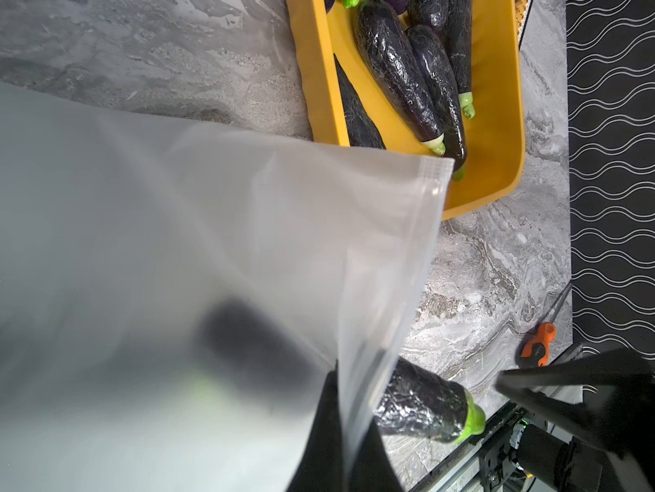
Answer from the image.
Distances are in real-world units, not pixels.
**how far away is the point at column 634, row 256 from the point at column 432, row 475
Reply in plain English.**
Going straight from the point at column 432, row 475 to the point at column 634, row 256 covers 0.538 metres.

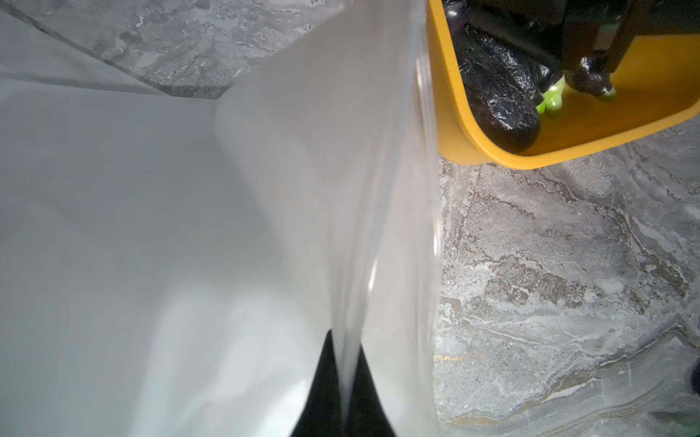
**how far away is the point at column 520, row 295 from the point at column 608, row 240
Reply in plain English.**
Going straight from the point at column 608, row 240 to the point at column 520, row 295 covers 0.125 metres.

